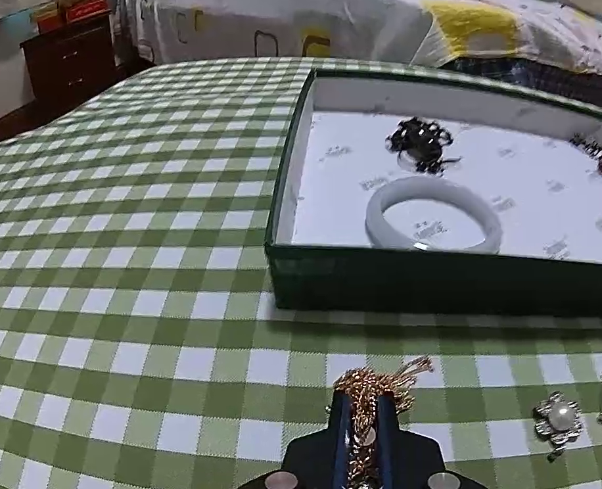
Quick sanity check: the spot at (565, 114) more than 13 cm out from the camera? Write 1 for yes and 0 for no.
1
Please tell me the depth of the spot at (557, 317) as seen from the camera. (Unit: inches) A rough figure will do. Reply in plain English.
Seen from the camera, the spot at (557, 317) lies at a depth of 6 in.
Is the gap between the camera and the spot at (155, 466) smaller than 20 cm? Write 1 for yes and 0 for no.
1
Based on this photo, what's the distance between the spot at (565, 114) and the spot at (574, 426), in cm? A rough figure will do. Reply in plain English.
Measured in 3D, the distance from the spot at (565, 114) to the spot at (574, 426) is 28 cm.
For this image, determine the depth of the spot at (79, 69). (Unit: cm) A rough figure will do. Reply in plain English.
From where the picture was taken, the spot at (79, 69) is about 166 cm away.
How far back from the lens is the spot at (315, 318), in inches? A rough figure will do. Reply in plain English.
The depth of the spot at (315, 318) is 6 in.
